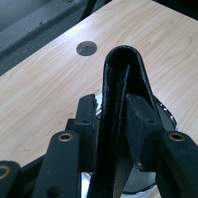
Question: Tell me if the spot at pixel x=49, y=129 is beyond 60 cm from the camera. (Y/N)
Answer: N.

